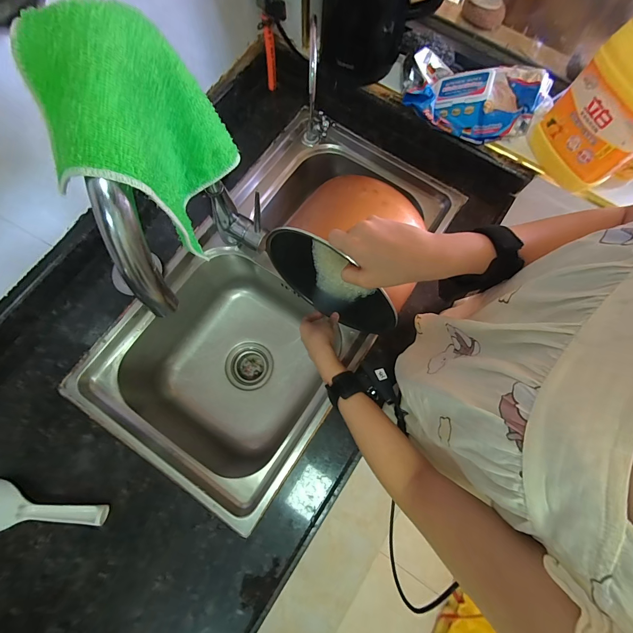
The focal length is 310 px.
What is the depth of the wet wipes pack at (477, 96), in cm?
57.0
